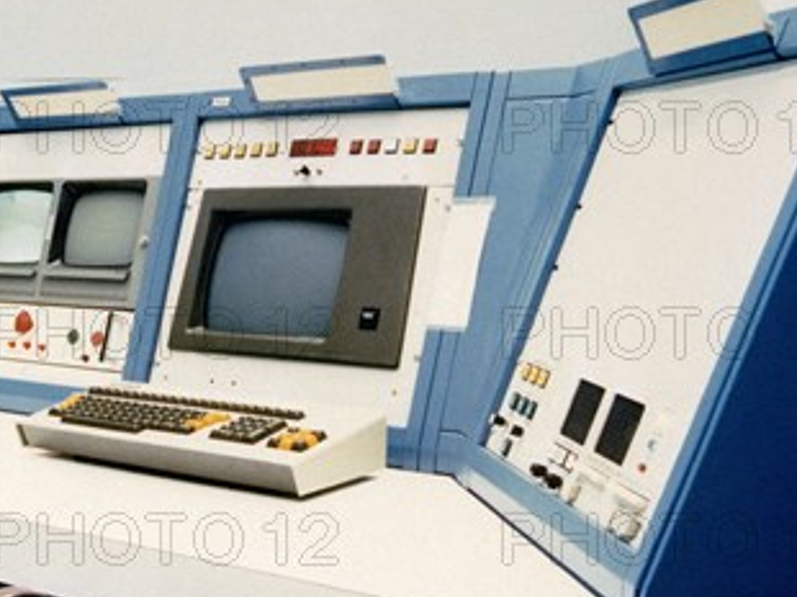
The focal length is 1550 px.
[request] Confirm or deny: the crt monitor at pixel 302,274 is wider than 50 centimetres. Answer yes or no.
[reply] No.
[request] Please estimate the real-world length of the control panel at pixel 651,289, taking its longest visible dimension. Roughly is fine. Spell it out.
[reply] Fifty-six centimetres.
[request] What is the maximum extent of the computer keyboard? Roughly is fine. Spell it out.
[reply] Fifty-two centimetres.
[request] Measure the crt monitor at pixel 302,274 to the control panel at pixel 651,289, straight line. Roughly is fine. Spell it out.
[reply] Seventy-two centimetres.
